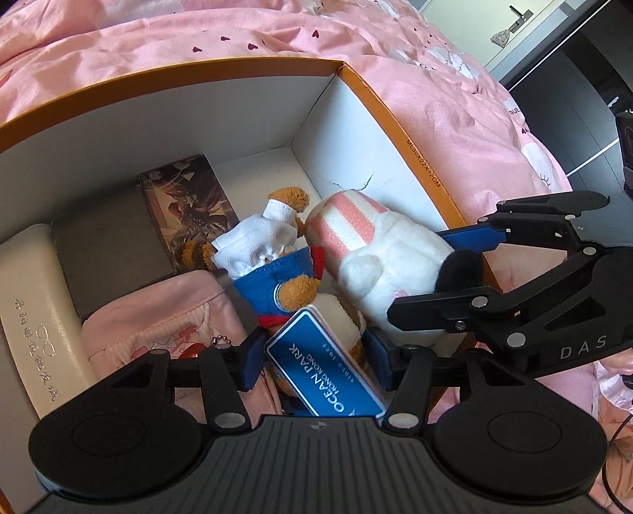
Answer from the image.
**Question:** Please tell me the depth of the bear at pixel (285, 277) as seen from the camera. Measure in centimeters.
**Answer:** 13.5 centimeters

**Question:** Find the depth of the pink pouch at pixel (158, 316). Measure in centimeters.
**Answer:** 13.4 centimeters

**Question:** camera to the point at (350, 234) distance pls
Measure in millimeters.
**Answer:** 163 millimeters

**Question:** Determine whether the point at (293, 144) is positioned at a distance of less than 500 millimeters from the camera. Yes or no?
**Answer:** yes

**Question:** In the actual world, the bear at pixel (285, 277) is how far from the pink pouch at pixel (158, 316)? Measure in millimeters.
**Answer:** 70 millimeters

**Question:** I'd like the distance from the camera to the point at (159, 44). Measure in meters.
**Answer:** 0.219 meters

